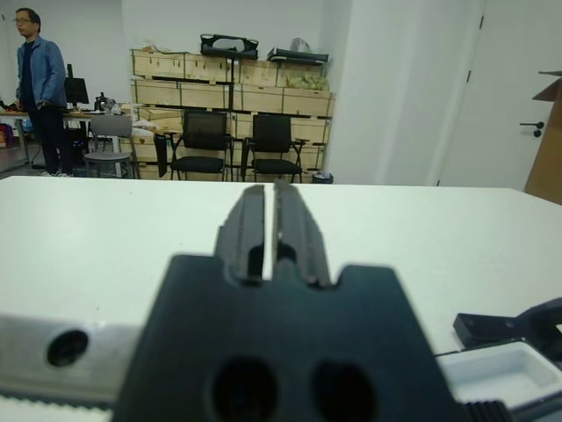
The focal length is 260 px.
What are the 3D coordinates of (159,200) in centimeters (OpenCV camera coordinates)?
(-20.4, -2.4, 48.5)

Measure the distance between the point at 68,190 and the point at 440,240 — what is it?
0.68 metres

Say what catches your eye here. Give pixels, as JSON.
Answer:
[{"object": "standing person", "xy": [40, 89]}]

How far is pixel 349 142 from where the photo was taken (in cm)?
272.2

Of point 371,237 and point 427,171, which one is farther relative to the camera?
point 427,171

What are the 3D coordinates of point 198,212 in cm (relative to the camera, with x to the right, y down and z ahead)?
(-11.9, -0.1, 44.6)

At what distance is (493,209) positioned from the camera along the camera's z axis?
56.7cm

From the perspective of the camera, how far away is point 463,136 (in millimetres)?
2412

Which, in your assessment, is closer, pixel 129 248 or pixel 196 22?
pixel 129 248

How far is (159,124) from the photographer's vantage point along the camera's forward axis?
2.54m

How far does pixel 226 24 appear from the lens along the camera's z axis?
275.3 centimetres

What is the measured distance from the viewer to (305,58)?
259.6 cm

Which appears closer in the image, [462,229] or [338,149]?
[462,229]

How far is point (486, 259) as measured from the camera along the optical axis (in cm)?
36.3

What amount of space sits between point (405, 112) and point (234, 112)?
5.653 feet

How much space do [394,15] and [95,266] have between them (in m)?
3.03

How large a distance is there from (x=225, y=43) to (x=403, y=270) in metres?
2.78

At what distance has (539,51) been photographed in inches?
66.88
